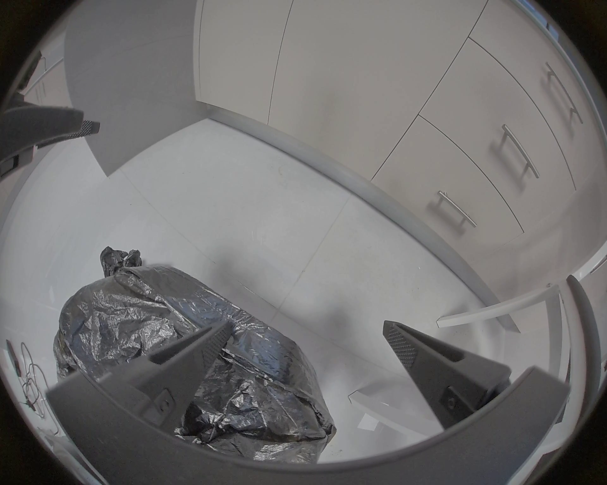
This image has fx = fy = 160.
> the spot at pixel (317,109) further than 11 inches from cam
yes
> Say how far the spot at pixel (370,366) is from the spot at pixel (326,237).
Around 13.7 inches.
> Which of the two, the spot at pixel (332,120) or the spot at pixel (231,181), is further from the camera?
The spot at pixel (231,181) lies farther out.
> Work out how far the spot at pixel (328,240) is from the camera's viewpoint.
17.5 inches.
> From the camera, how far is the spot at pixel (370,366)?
It's roughly 12.3 inches from the lens.
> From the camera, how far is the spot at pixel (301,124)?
It's roughly 16.3 inches from the lens.
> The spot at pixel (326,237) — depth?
Maybe 17.6 inches.
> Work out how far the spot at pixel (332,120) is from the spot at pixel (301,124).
About 3.8 inches, straight-line.
